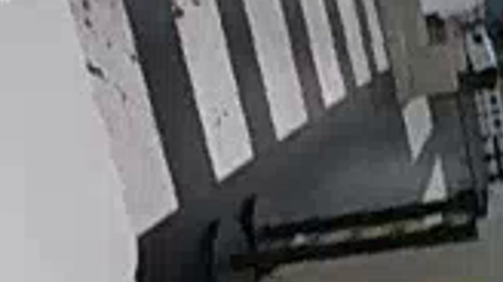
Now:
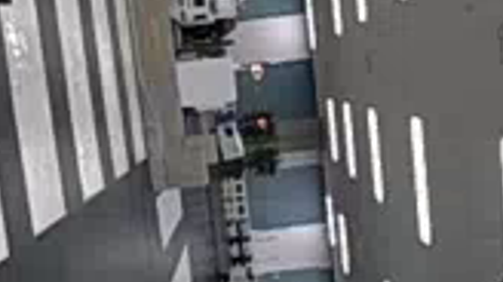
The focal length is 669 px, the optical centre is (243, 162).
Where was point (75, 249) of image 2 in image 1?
[320, 154]
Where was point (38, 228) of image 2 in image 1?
[281, 132]
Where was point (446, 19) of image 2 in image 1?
out of view
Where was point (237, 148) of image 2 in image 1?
[488, 56]
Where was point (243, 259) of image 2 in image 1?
out of view
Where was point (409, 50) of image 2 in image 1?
out of view
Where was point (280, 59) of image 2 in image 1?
out of view
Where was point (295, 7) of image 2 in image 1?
out of view
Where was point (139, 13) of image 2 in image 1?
out of view
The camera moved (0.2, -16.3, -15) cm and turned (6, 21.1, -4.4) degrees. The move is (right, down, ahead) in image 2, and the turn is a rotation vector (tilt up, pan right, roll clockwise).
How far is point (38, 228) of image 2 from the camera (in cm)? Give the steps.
Same point in image 1: (281, 132)
Lens distortion: small
Without the rotation = (281, 132) rotated by (-6, -21.1, 4.4) degrees = (27, 196)
Disparity in y = 196 - 228 = -32 px
Pixels from centre = 196 - 162 = 34 px
Depth = (focal length * move down - pixels from centre * move ahead) / disparity = (669 * (-16.3) - 34 * (-15)) / (-32) = (-10904.7 - (-510)) / (-32) = -10394.7 / (-32) = 324.8 cm
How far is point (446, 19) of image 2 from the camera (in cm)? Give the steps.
Same point in image 1: out of view, so can't triangulate
Depth by eye ≈ 523.7 cm
